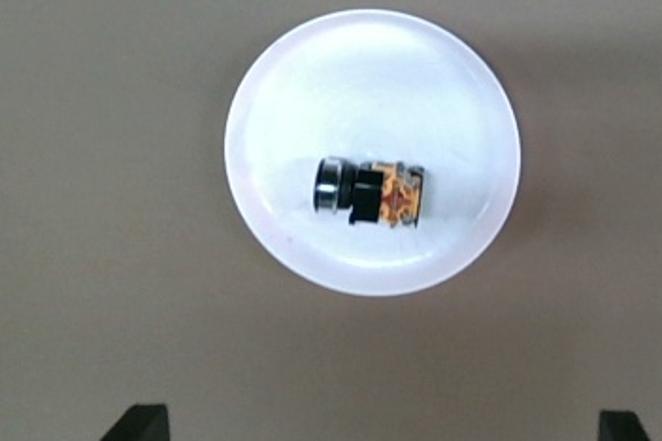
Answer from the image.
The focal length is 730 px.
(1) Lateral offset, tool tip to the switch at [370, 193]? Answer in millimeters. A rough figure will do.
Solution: 28 mm left
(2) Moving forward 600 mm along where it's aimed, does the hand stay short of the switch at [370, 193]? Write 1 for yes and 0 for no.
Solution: 0
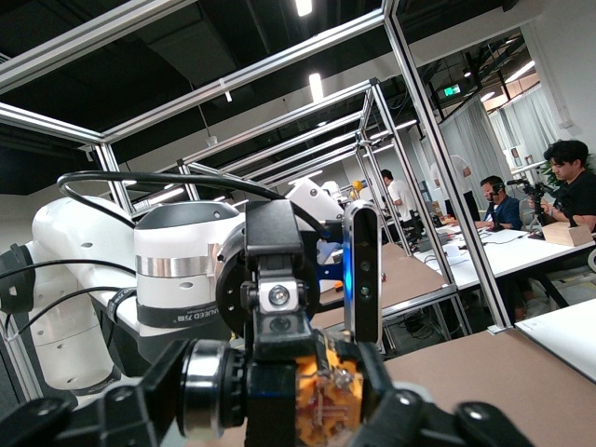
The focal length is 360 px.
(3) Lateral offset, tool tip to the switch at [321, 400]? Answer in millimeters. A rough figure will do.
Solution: 18 mm right
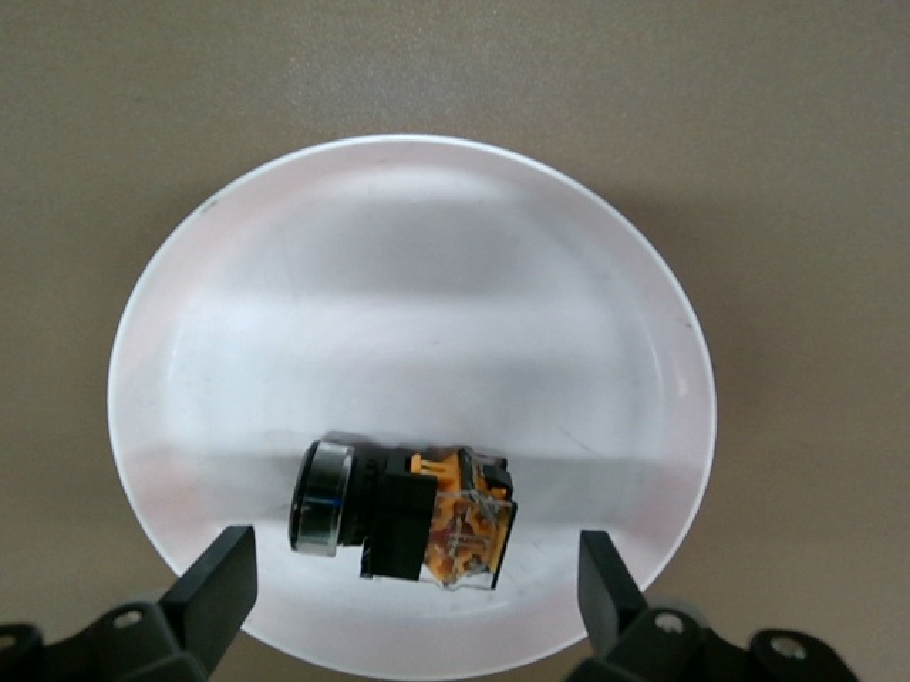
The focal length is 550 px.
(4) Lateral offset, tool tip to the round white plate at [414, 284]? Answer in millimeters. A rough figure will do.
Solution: 3 mm left
